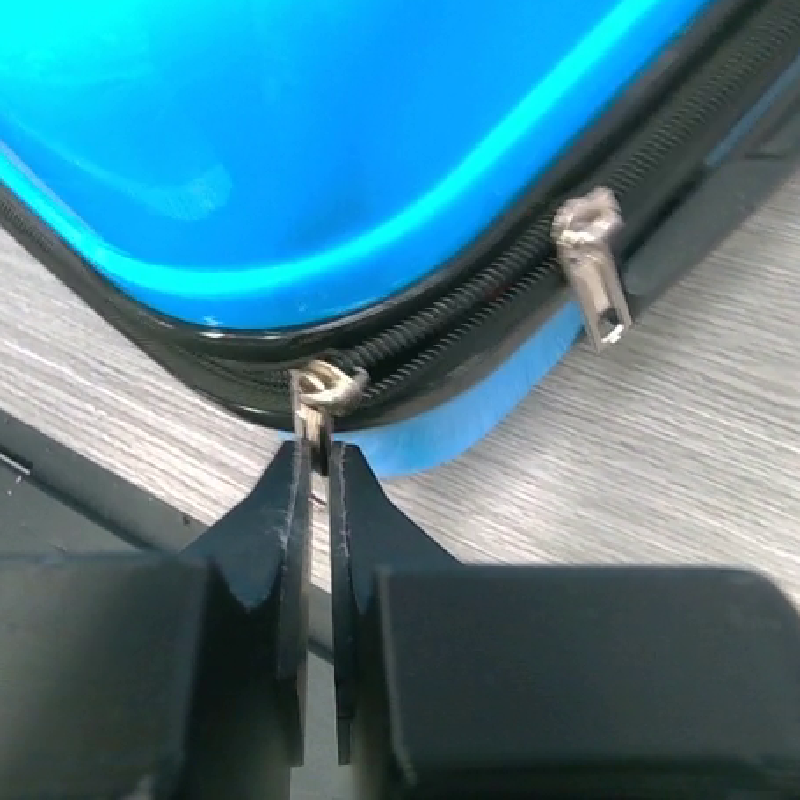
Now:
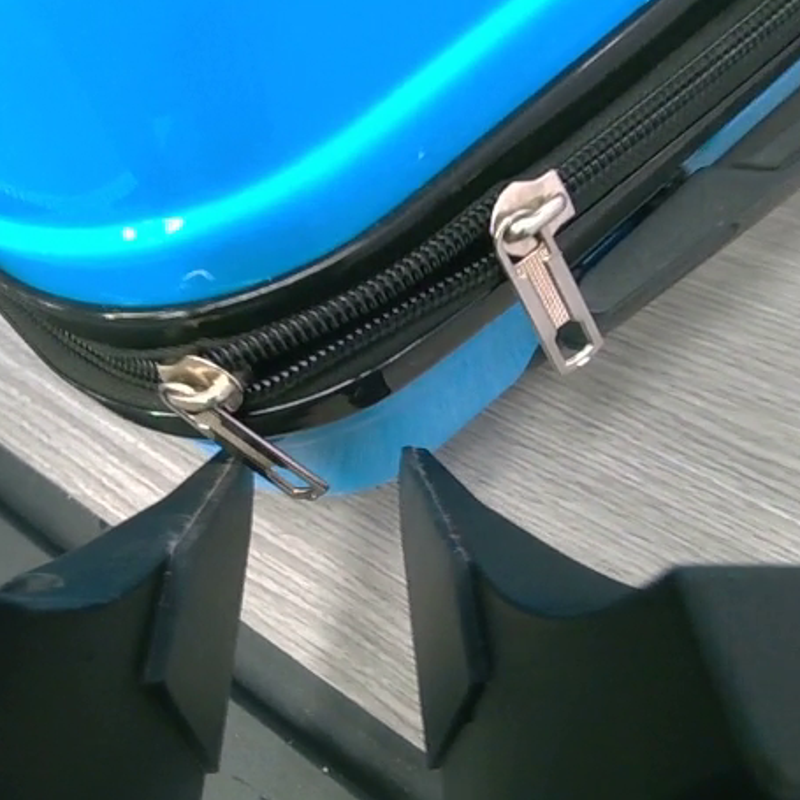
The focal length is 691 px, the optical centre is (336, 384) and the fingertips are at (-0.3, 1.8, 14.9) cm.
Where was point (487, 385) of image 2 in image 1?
[538, 367]
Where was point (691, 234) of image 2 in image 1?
[715, 220]
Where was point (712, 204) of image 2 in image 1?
[733, 193]
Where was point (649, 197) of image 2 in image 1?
[676, 192]
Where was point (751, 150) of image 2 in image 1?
[760, 140]
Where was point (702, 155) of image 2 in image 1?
[719, 150]
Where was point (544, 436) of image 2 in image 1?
[586, 404]
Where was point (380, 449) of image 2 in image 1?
[445, 429]
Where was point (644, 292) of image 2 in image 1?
[676, 273]
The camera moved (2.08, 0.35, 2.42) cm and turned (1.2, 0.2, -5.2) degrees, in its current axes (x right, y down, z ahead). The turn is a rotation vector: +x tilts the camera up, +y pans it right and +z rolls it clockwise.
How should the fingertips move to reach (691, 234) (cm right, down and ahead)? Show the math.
Match in image 1: (715, 220)
Lens distortion: small
With the camera's turn undone = (715, 220) rotated by (-1.2, -0.2, 5.2) degrees = (723, 270)
Parallax in y = 270 - 234 = 36 px
Pixels from centre = 270 - 384 = -114 px
Depth = (focal length × move down - pixels from centre × move ahead) / parallax = (691 × 0.35 - (-114) × 2.42) / 36 = (241.85 - (-275.88)) / 36 = 517.73 / 36 = 14.4 cm
Right of the camera = (x - centre x) × depth / focal length = (691 - 336) × 14.4 / 691 = 7.4 cm
Down from the camera = (y - centre y) × depth / focal length = (234 - 384) × 14.4 / 691 = -3.1 cm
From the fingertips = (right, down, depth) - fingertips = (7.4, -3.1, 14.4) - (-0.3, 1.8, 14.9) = (7.7, -4.9, -0.5) cm
Between the fingers? no
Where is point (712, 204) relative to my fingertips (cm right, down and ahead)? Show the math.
Match in image 1: (733, 193)
Lens distortion: small
With the camera's turn undone = (733, 193) rotated by (-1.2, -0.2, 5.2) degrees = (743, 245)
Parallax in y = 245 - 204 = 41 px
Pixels from centre = 245 - 384 = -139 px
Depth = (focal length × move down - pixels from centre × move ahead) / parallax = (691 × 0.35 - (-139) × 2.42) / 41 = (241.85 - (-336.38)) / 41 = 578.23 / 41 = 14.1 cm
Right of the camera = (x - centre x) × depth / focal length = (712 - 336) × 14.1 / 691 = 7.7 cm
Down from the camera = (y - centre y) × depth / focal length = (204 - 384) × 14.1 / 691 = -3.7 cm
From the fingertips = (right, down, depth) - fingertips = (7.7, -3.7, 14.1) - (-0.3, 1.8, 14.9) = (8.0, -5.5, -0.8) cm
Between the fingers? no
